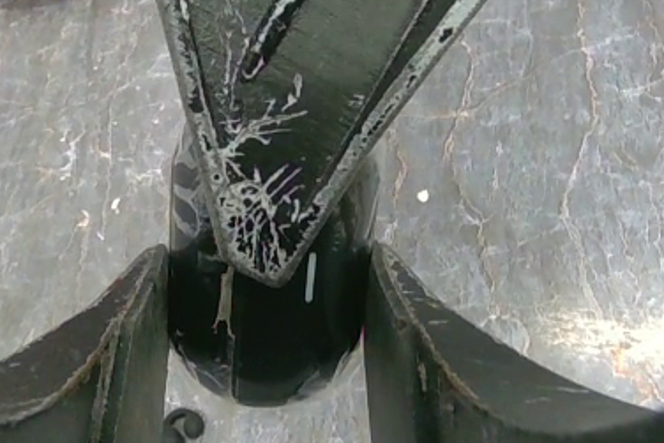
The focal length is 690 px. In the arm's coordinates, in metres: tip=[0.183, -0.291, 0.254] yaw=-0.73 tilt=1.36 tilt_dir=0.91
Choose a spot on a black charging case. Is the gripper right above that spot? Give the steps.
Black charging case: pixel (256, 367)
Spot straight below the gripper: (272, 261)
Offset right in the image ≈ 0.000 m
Offset up in the image ≈ -0.024 m
Image right, in the arm's axes = (cos(yaw), sin(yaw)) = (cos(-0.73), sin(-0.73)) = (0.745, -0.667)
Image up, in the arm's axes = (-sin(yaw), cos(yaw)) = (0.667, 0.745)
Move = offset right × image right + offset up × image up = 0.000 × (0.745, -0.667) + (-0.024) × (0.667, 0.745) = (-0.016, -0.018) m
New position = tip + move = (0.183, -0.291) + (-0.016, -0.018) = (0.167, -0.309) m
Length of the move = √((-0.016)² + (-0.018)²) = 0.024 m
Lined up (within 0.02 m)? 0.024 ≥ 0.02, so no
